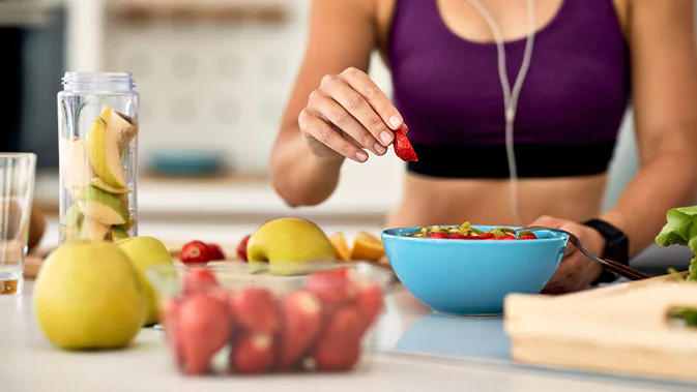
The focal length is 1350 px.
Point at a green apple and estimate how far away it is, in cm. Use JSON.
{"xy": [89, 297], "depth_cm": 98.2}
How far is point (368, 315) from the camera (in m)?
0.92
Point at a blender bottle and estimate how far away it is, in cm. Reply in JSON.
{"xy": [97, 155], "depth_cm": 121.5}
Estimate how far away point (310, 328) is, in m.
0.91
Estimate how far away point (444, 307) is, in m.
1.16
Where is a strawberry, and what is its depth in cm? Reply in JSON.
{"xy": [202, 331], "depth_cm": 89.9}
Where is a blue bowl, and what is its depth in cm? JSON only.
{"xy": [472, 269], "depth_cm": 111.8}
